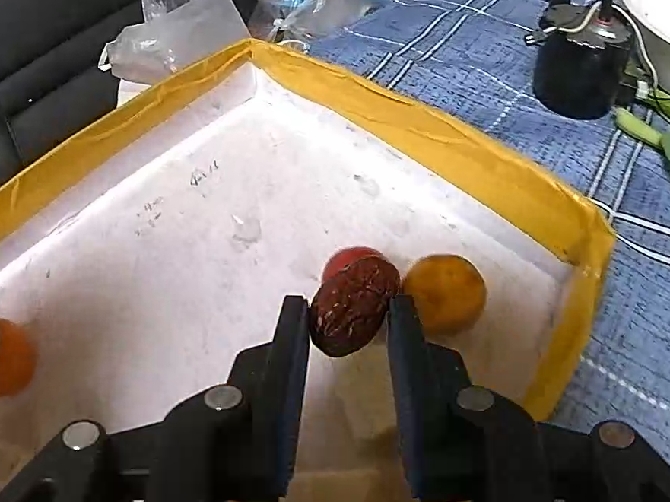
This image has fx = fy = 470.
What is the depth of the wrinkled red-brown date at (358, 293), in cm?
12.4
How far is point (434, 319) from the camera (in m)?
0.15
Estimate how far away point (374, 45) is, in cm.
29.9
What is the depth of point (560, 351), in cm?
12.6
